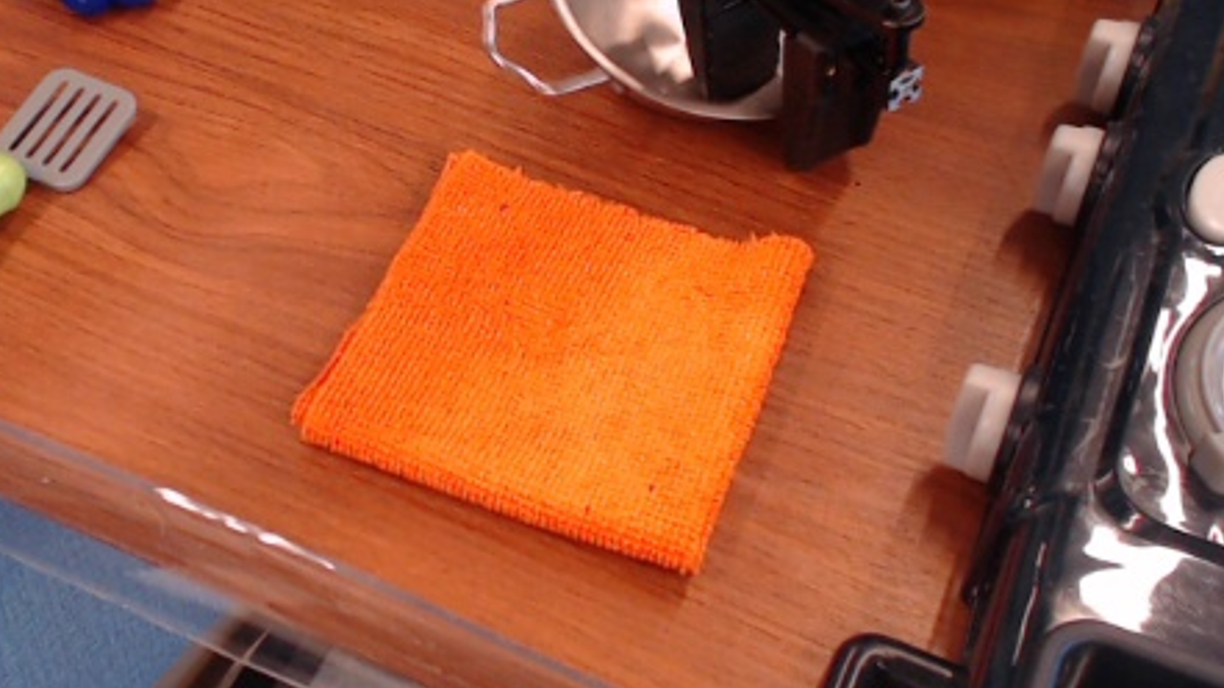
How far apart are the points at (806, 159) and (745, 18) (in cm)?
5.2
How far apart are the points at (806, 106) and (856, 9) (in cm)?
3.6
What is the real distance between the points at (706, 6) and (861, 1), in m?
0.068
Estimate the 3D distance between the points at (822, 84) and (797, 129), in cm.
2.3
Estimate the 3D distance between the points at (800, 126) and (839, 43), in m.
0.032
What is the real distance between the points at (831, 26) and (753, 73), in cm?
7.0
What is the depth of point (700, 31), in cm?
49.1
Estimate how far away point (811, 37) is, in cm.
43.9
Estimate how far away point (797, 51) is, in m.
0.444
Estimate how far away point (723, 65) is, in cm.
50.1
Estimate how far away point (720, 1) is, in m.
0.486
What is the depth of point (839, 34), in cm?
43.7
